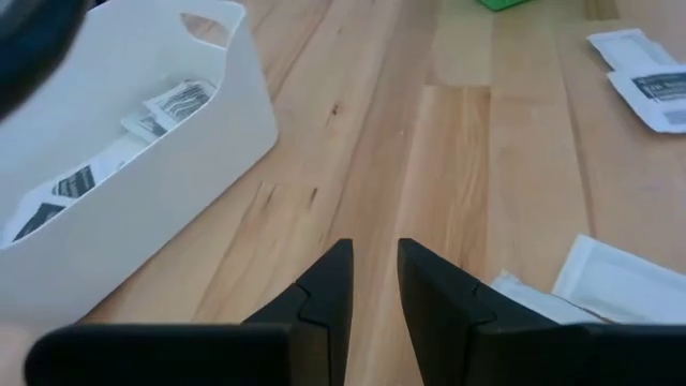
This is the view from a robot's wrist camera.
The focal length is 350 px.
For the gripper to line up with the white tray near 136,53, what vertical move in the gripper's own frame is needed? (Unit: cm) Answer in a sentence.

According to the wrist camera, the white tray near 136,53 sits relative to the claw's center line at 6.9 cm up.

How far does the hand have to reach forward to get level with the white tray near 136,53? (Unit: cm) Answer in a sentence.

Ignoring sideways offset, the white tray near 136,53 is ahead of the fingertips along the gripper's axis by 19.0 cm.

Check whether the white tray near 136,53 lies right of the TCP.

No.

